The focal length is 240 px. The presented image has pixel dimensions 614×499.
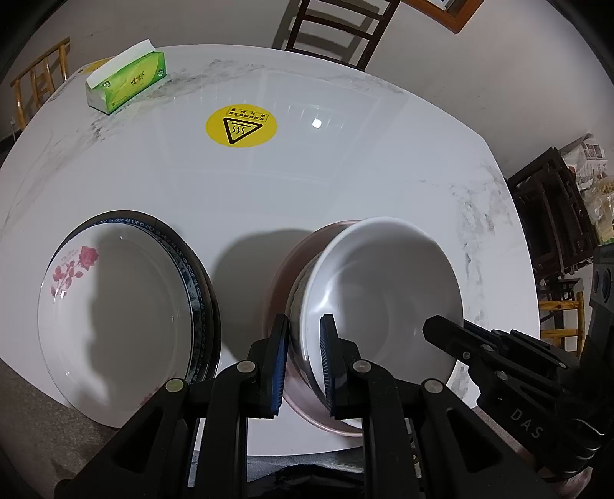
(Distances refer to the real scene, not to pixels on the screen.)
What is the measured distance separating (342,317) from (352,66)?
1053mm

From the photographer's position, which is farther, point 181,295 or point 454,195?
point 454,195

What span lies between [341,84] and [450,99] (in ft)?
3.573

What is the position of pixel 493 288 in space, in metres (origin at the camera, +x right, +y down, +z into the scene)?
(0.325, 0.047, 0.312)

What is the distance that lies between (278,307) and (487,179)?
1.940 feet

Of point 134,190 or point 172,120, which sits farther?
point 172,120

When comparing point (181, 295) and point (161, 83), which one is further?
point (161, 83)

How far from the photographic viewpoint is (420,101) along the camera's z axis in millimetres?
464

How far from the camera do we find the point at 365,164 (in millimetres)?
305

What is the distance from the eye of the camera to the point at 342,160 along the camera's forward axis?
295mm

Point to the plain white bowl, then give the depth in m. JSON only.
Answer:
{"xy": [383, 299], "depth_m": 0.170}

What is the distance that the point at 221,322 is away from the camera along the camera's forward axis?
19.4 centimetres

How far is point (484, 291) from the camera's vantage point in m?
0.301

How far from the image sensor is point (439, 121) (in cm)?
45.2

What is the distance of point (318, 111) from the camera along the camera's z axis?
12.65 inches

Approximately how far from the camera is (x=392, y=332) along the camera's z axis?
0.165m

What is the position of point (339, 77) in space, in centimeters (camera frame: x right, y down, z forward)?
(7.0, -38.7, 38.6)

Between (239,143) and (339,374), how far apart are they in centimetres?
27.8
